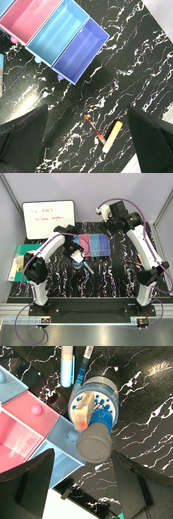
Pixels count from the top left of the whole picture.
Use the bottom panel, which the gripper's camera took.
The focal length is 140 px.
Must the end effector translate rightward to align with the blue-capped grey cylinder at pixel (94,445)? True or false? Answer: true
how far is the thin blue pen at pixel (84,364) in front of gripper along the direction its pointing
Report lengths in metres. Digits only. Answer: 0.130
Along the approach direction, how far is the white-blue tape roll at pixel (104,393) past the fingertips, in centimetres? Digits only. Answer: 5.9
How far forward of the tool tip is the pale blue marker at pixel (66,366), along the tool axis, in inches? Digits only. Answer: 4.8
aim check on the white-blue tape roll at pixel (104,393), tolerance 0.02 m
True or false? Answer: false
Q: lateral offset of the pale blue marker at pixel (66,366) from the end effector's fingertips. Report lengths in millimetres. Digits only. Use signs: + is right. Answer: -25
